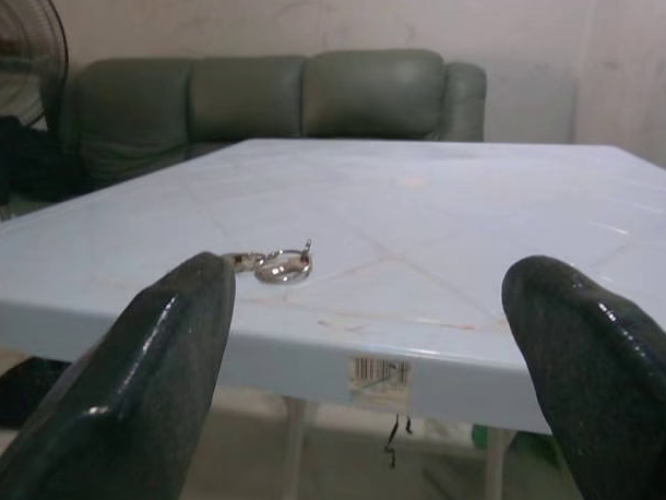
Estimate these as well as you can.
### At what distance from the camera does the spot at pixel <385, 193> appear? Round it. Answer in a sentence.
I'd say 21 in.

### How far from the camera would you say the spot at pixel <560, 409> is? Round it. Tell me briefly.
Roughly 3 in.

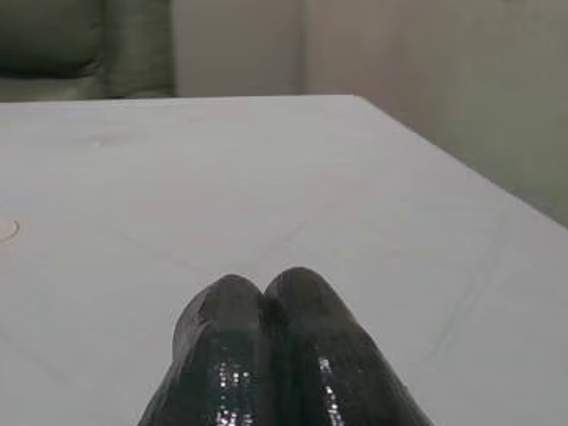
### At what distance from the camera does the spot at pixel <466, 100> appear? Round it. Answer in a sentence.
I'd say 40 in.

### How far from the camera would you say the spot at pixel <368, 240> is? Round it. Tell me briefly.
Roughly 16 in.

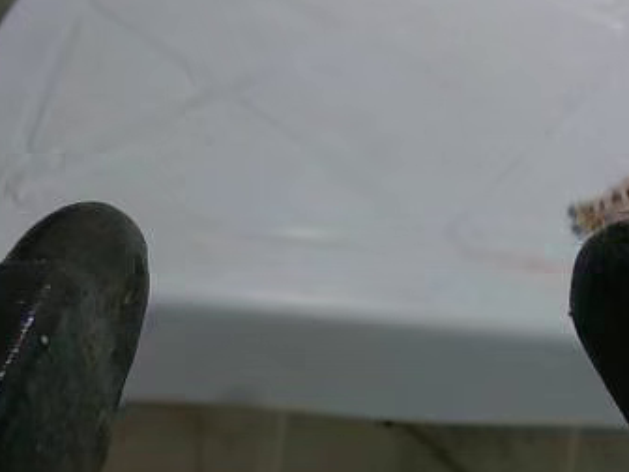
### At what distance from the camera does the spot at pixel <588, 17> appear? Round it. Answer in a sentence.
I'd say 21 in.

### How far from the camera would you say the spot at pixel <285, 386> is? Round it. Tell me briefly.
Roughly 8 in.

